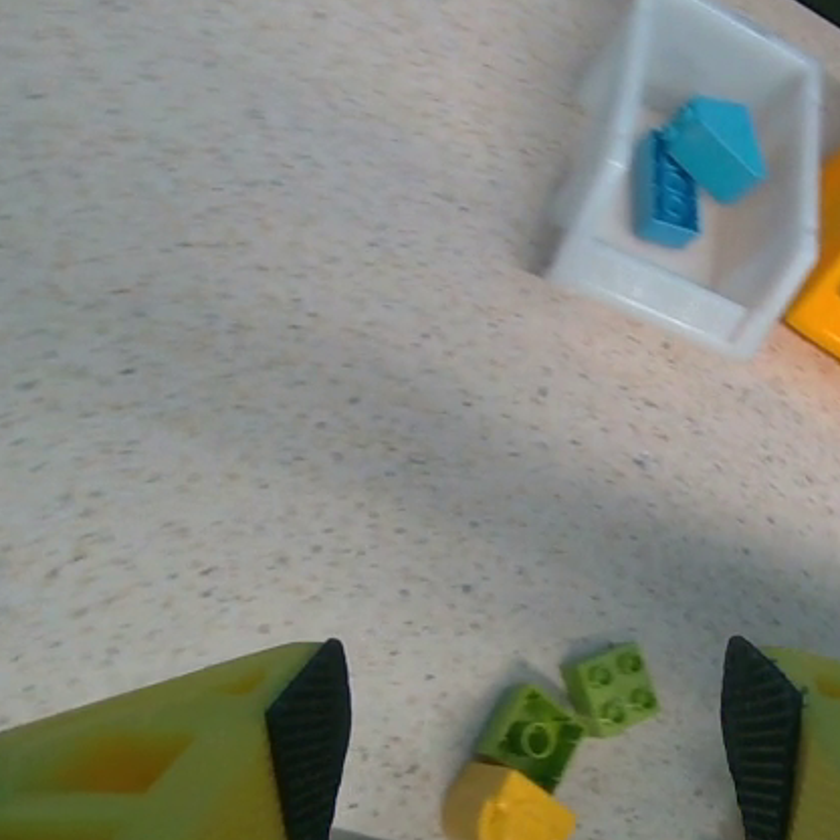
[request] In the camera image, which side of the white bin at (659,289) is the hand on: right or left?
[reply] Left
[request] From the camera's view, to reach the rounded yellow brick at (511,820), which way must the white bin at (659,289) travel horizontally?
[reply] Left
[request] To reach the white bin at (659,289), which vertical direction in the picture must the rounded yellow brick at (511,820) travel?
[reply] Up
